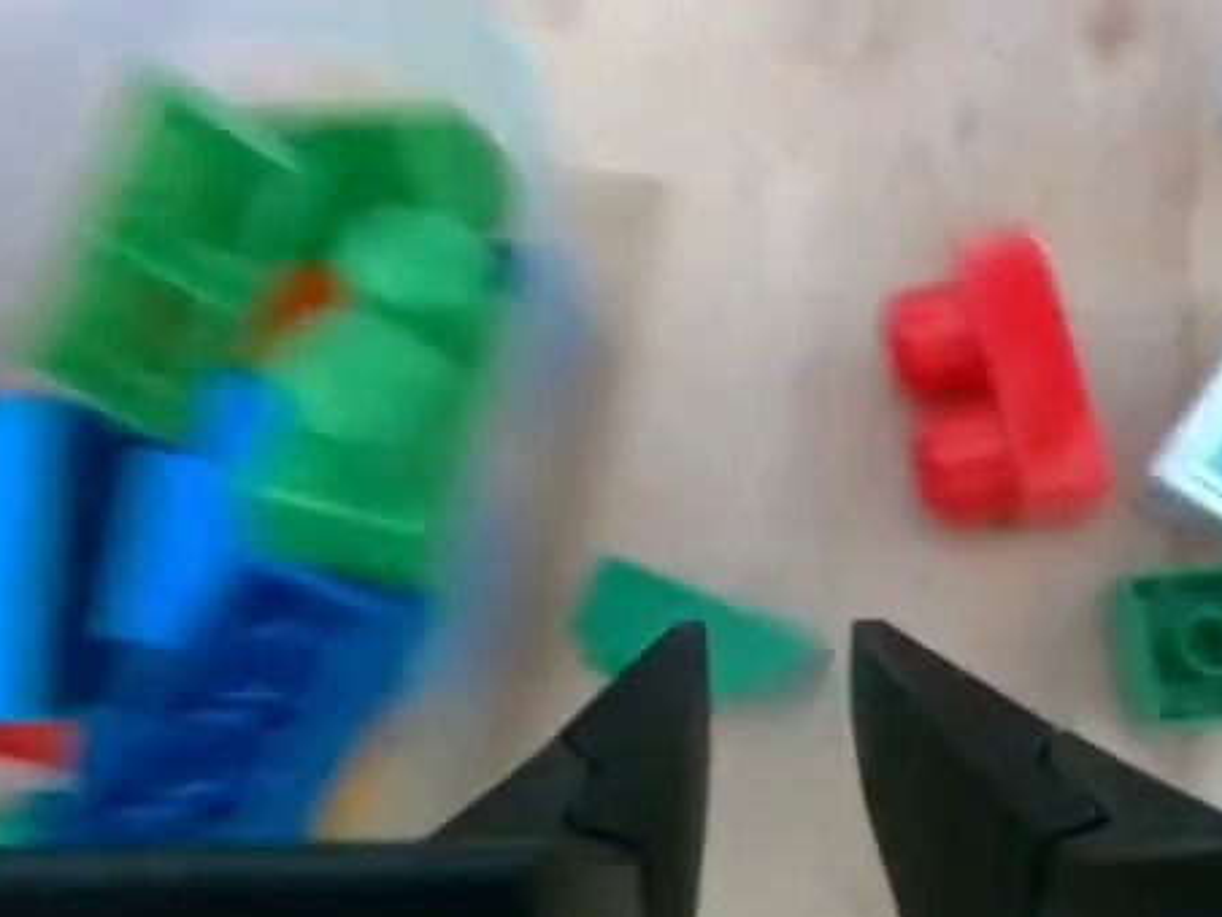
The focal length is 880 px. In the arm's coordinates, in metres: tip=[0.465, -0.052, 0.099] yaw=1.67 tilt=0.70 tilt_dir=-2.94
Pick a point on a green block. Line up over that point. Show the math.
Green block: at (747, 650)
Going straight down, the gripper lands at: (777, 723)
Offset right in the picture ≈ -0.006 m
Offset up in the picture ≈ 0.017 m
Picture right, in the arm's axes = (cos(yaw), sin(yaw)) = (cos(1.67), sin(1.67)) = (-0.099, 0.995)
Picture up, in the arm's axes = (-sin(yaw), cos(yaw)) = (-0.995, -0.099)
Move = offset right · picture right + offset up · picture up = -0.006 · (-0.099, 0.995) + 0.017 · (-0.995, -0.099) = (-0.016, -0.008) m
Goal = tip + move = (0.465, -0.052) + (-0.016, -0.008) = (0.449, -0.060) m
Length of the move = √((-0.016)² + (-0.008)²) = 0.018 m
Lined up before the move (within 0.02 m)? 0.018 < 0.02, so yes
